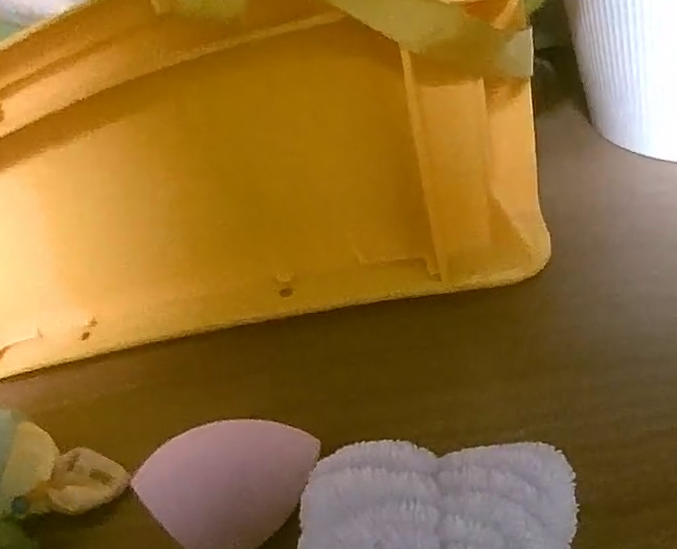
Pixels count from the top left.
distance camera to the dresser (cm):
Not in the image.
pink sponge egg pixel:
(225, 485)
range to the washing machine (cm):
No washing machine visible.
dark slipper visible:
No.
